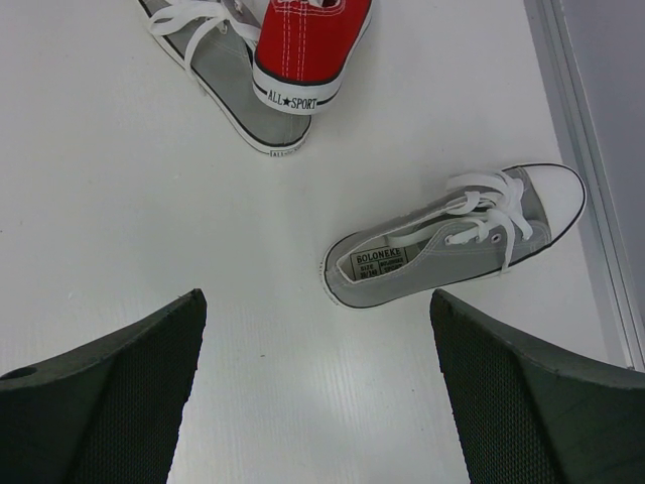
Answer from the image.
- How far away from the viewer does the tabletop @ (102, 202) sit?
A) 0.346 metres B) 0.759 metres
- A
- How far away from the viewer does point (90, 106) sit?
A) 0.360 metres B) 0.155 metres C) 0.236 metres D) 0.102 metres
- A
- How far away from the viewer does the grey shoe @ (454, 243) sit?
A) 0.155 metres B) 0.302 metres
- B
- How far away from the viewer does point (635, 156) sit?
A) 0.601 metres B) 0.410 metres C) 0.882 metres
- B
- How far away from the viewer does point (269, 457) sit?
A) 0.153 metres B) 0.325 metres
- B
- How far away from the viewer does point (400, 346) sit?
A) 0.350 metres B) 0.219 metres C) 0.138 metres
- A
- Q: distance between point (90, 106) and the tabletop @ (102, 202)?
A) 0.048 metres B) 0.025 metres C) 0.093 metres
- C
- hey which is further back, point (635, 322) or point (372, 257)
A) point (372, 257) B) point (635, 322)
- B
